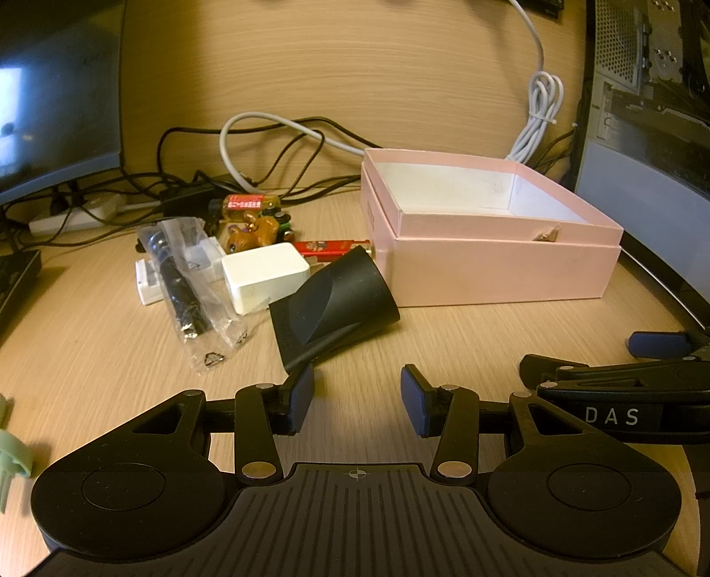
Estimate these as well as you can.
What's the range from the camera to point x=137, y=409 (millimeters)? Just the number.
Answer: 146
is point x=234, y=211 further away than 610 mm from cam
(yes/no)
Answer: no
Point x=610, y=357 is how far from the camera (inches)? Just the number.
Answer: 7.1
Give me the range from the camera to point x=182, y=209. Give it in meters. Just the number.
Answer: 0.330
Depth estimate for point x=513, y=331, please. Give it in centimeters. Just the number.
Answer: 20.5
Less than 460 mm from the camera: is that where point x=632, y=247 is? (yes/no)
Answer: yes
